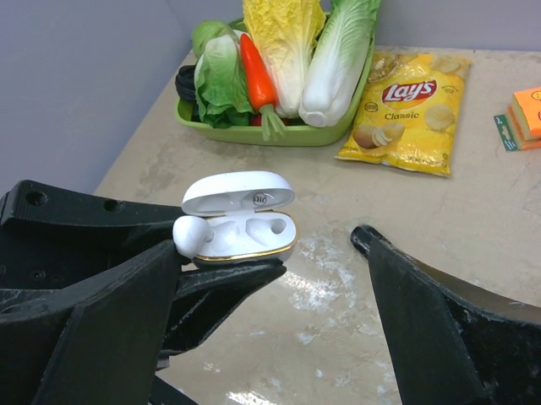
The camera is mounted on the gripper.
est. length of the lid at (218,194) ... 49 millimeters
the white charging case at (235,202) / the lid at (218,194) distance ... 11 millimeters
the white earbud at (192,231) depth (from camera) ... 145 millimeters
